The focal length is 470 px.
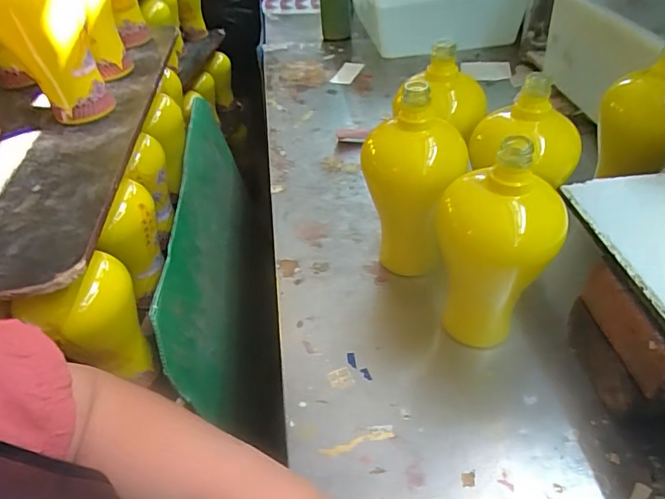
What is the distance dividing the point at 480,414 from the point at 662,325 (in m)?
0.165

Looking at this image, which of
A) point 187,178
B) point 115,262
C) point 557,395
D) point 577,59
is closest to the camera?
point 557,395

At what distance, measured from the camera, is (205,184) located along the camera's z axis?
760 millimetres

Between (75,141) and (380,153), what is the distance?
1.082 feet

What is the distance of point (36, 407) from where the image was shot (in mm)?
281

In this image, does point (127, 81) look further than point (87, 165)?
Yes

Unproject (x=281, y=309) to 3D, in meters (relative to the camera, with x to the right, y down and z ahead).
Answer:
(-0.056, 0.067, 0.523)

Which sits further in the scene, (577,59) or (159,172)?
(577,59)

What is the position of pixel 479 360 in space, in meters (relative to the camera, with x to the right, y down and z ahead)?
(0.147, 0.111, 0.457)

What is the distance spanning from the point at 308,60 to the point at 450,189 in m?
0.649

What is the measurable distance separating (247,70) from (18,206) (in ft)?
3.194

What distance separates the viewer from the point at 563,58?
79.4 cm

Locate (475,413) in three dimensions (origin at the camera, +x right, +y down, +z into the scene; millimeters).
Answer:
(131, 149, 414)

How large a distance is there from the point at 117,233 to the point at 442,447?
1.397 ft

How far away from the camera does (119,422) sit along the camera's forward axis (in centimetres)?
31.8

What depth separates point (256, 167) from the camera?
1.529 meters

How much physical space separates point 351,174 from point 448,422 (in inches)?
16.12

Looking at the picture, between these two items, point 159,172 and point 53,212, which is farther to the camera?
point 159,172

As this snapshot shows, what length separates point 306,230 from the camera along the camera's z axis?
2.036 feet

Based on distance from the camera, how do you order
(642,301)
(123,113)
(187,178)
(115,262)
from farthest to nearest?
(187,178) > (123,113) > (115,262) > (642,301)

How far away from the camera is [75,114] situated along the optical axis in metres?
0.545

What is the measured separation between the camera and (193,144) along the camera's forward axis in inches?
30.20

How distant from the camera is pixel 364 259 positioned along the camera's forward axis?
58.0 centimetres
